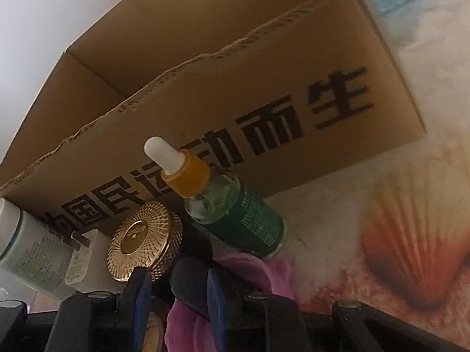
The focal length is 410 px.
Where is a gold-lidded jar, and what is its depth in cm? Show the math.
Location: (147, 239)
Edges: (121, 280), (170, 211)
Size in pixels = √((170 − 121)² + (280 − 211)²) = 85 px
Real size ≈ 5.2 cm
Distance = focal length × real size / size in pixels = 410 × 5.2 / 85 = 25.1 cm
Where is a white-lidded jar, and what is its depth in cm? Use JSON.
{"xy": [15, 241], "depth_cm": 28.3}
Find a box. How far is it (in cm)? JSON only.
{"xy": [251, 54], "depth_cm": 17.1}
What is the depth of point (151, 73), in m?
0.452
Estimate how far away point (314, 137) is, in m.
0.209
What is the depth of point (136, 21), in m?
0.402
